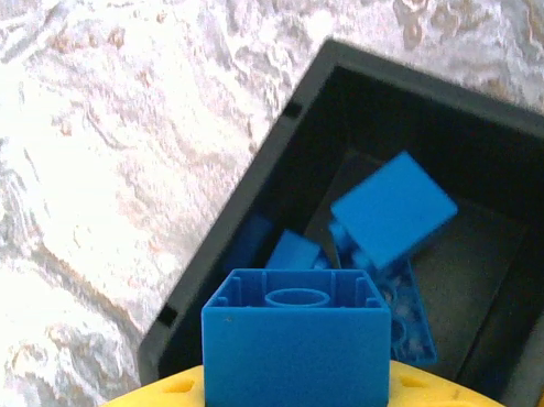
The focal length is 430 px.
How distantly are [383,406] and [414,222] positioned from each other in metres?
0.101

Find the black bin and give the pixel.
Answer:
[486, 147]

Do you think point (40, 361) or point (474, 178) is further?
point (40, 361)

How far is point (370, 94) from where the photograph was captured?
0.175 m

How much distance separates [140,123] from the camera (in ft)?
0.918

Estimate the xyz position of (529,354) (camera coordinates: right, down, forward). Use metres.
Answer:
(0.077, 0.045, 0.123)

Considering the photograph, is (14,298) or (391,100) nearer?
(391,100)

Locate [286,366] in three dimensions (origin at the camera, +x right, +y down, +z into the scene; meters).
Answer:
(0.003, 0.028, 0.074)

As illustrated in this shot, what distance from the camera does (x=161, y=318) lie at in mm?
154

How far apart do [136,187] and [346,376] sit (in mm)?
219

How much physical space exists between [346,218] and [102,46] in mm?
232

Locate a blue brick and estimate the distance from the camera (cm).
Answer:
[296,367], 7.3 cm

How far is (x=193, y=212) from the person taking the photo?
0.252m

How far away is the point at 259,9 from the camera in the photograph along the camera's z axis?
11.24 inches

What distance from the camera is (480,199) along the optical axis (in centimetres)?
20.6

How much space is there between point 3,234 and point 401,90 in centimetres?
25.7

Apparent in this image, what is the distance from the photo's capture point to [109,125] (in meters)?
0.285

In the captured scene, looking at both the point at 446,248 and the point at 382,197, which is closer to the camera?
the point at 382,197

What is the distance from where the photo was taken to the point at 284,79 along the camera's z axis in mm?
265
